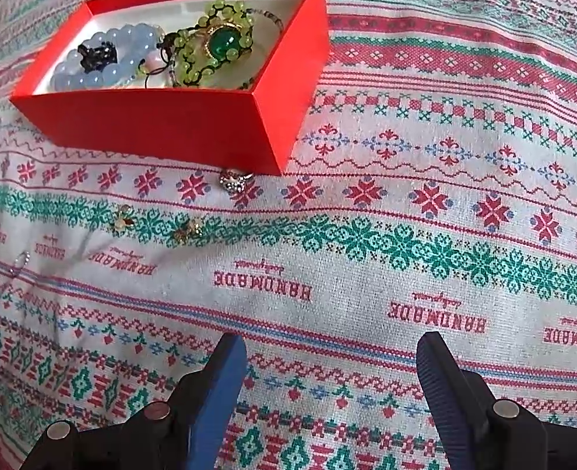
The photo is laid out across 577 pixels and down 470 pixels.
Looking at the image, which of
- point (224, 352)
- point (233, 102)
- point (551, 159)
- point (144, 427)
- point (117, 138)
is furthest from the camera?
point (117, 138)

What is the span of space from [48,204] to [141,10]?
0.14 meters

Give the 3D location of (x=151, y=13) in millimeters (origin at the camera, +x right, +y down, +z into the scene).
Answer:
(-91, -140, 185)

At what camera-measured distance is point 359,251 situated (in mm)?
139

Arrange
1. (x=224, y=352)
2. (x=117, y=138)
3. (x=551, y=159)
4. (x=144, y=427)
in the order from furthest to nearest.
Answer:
(x=117, y=138) > (x=551, y=159) > (x=224, y=352) > (x=144, y=427)

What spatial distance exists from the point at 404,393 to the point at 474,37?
20.4 centimetres

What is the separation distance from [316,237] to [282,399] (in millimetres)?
66

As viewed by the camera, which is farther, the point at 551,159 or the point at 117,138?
the point at 117,138

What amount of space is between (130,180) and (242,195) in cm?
6.9

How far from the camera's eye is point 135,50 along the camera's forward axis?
172 millimetres

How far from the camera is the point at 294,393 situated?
13.2 centimetres

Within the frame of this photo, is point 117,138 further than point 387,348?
Yes

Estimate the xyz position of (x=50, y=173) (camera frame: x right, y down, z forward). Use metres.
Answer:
(-0.162, -0.042, 0.202)

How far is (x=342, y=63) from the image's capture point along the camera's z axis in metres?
0.19

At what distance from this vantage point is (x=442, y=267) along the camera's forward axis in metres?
0.14

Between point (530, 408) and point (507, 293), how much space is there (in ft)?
0.17

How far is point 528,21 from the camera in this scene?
179 millimetres

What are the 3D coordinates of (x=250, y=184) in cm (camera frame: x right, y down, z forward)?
(-1.9, -2.5, 17.4)

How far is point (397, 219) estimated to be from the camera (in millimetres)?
142

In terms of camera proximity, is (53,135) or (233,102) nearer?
(233,102)

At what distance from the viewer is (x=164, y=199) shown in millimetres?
176

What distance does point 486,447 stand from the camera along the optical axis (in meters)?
0.06

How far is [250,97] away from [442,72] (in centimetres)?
12.3
